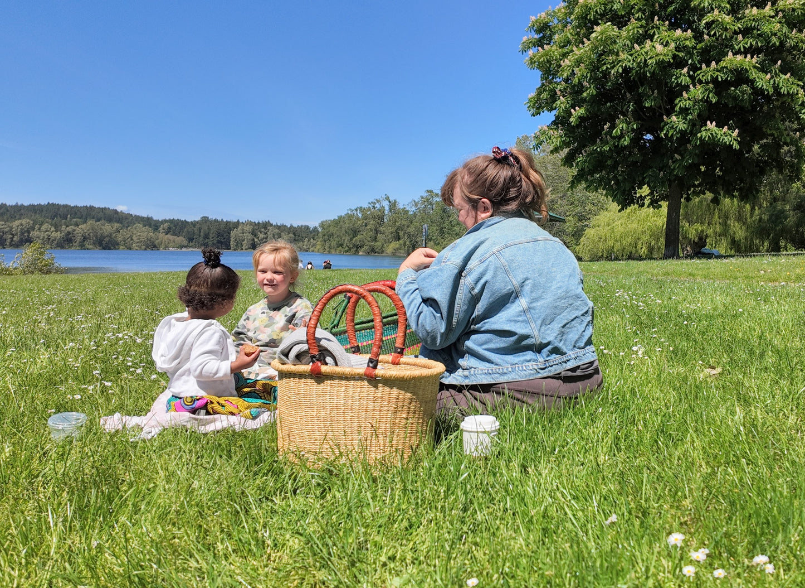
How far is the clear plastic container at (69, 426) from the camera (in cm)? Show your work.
Opposite edges: (47, 421), (86, 421)
Actual size ≈ 20.1 cm
Size in the image = 86 − 47 = 39 px
Focal length ≈ 520 px
Distance = focal length × actual size / size in the image = 520 × 20.1 / 39 = 268.0 cm
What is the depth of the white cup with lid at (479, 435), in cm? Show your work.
Opposite edges: (479, 414), (479, 456)
Actual size ≈ 18.7 cm
Size in the image = 456 − 414 = 42 px
Distance = focal length × actual size / size in the image = 520 × 18.7 / 42 = 231.5 cm
